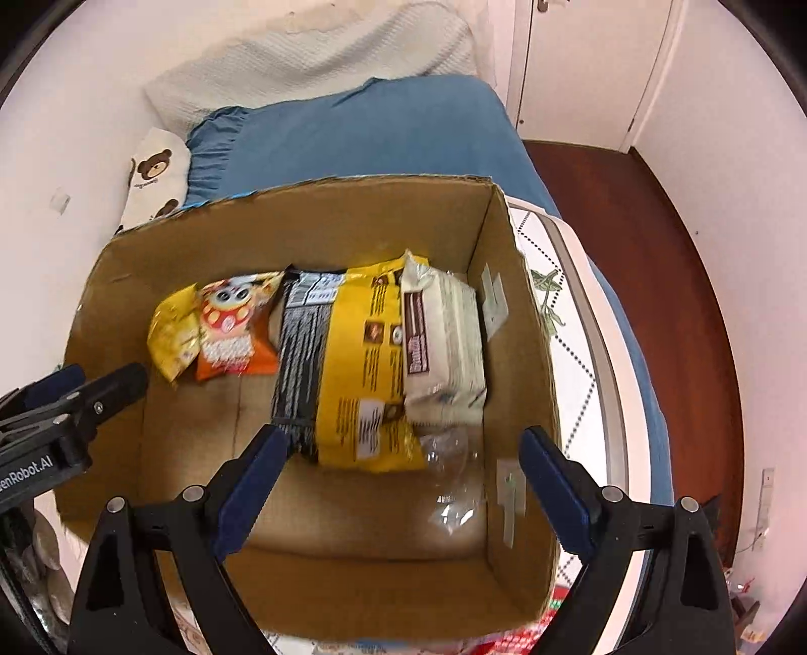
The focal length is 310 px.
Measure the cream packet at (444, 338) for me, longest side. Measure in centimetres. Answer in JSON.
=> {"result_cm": 10}
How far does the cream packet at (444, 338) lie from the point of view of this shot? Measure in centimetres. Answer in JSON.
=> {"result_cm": 19}
